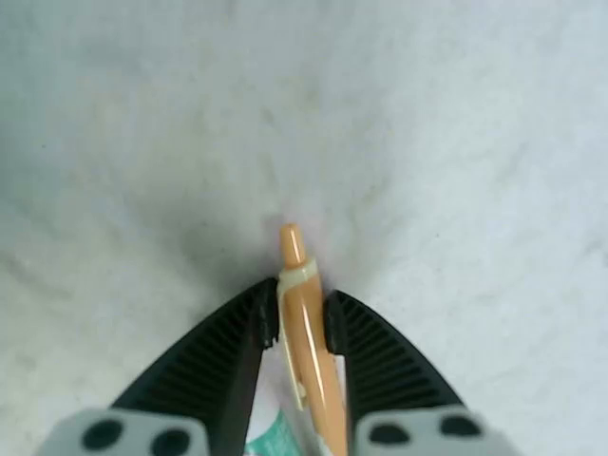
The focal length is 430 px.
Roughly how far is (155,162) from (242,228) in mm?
33

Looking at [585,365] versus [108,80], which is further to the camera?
[585,365]

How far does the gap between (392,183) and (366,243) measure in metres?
0.022

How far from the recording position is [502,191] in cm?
14.4

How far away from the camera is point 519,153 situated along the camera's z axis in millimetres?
140

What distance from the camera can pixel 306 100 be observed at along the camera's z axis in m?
0.125

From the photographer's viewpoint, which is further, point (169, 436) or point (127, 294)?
point (127, 294)

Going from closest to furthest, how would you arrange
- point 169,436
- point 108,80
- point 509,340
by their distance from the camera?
point 169,436 → point 108,80 → point 509,340

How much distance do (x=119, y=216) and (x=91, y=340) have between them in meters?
0.047

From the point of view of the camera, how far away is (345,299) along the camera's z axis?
130mm

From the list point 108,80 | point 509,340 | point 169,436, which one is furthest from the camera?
point 509,340

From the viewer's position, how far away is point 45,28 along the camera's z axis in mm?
109

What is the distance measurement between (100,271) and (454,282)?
4.76 inches

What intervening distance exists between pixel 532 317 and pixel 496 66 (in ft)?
0.313

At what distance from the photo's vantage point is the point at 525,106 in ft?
0.442

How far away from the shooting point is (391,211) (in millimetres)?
143

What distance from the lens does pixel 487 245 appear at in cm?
15.2

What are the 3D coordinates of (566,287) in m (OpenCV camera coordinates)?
(0.095, 0.022, 0.162)

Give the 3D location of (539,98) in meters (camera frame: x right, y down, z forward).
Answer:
(0.070, -0.041, 0.134)

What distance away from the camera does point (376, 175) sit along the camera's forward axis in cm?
13.7

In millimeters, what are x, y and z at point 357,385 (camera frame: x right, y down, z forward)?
(9, 34, 92)

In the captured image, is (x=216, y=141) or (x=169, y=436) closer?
(x=169, y=436)

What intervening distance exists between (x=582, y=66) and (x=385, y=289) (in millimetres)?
95
